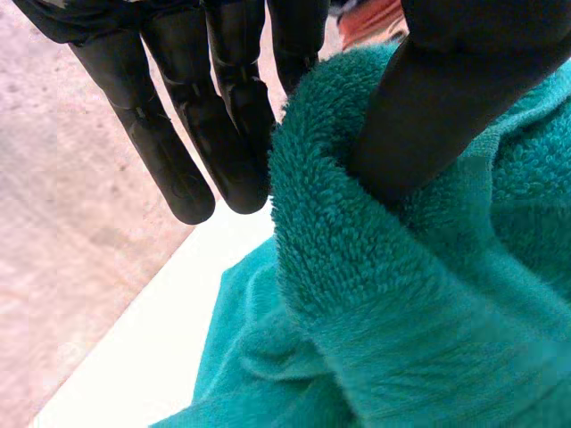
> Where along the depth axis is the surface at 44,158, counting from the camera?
537mm
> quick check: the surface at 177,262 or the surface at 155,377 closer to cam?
the surface at 155,377
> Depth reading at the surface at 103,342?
541mm
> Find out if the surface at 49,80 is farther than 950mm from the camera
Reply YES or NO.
NO
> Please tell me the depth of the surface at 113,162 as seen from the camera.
599mm
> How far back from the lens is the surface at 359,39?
553mm
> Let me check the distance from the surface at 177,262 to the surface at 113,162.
204mm
